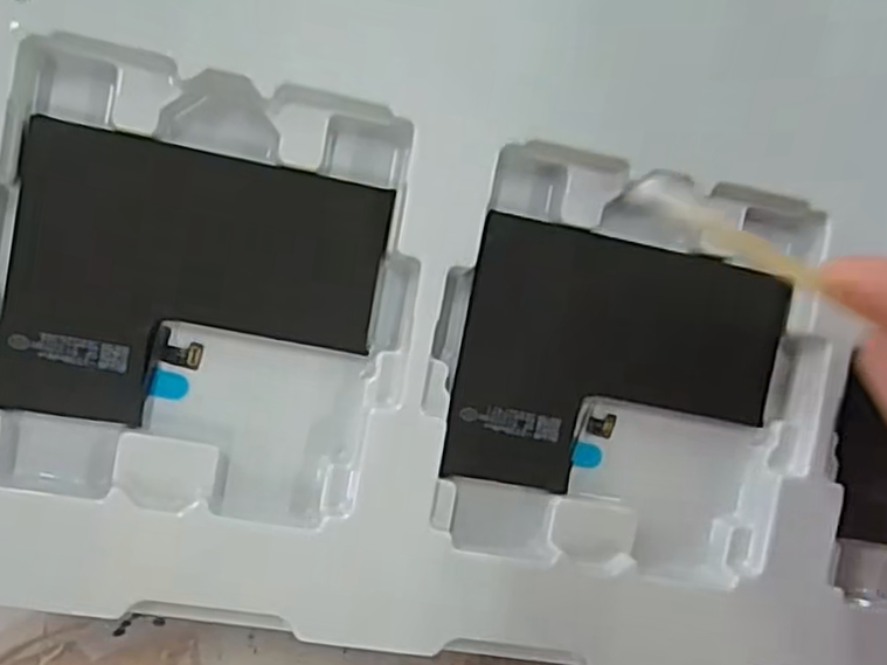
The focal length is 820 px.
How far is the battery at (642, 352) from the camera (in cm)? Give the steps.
Endpoints: (459, 343), (766, 401)
Real span ~ 7.4 cm
Span in pixels = sqrt((766 - 459)**2 + (401 - 343)**2) = 312 px
Distance = focal length * real span / span in pixels = 820 * 7.4 / 312 = 19.4 cm
